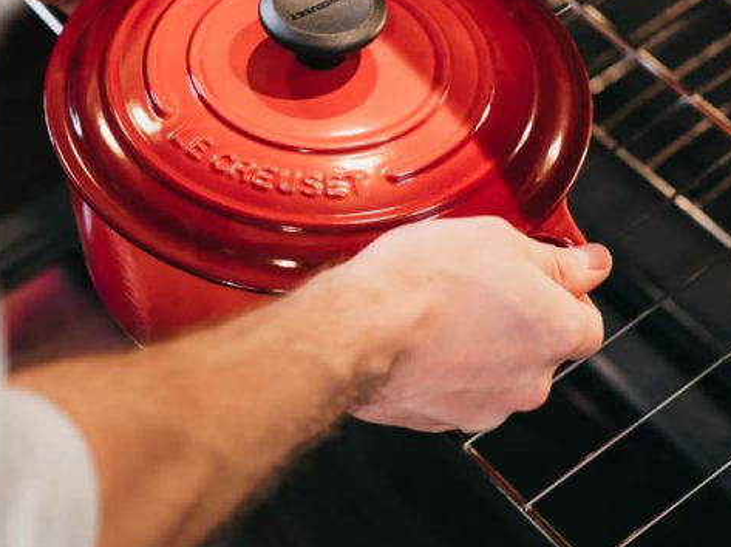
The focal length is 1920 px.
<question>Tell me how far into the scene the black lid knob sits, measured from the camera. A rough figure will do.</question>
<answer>83 cm</answer>
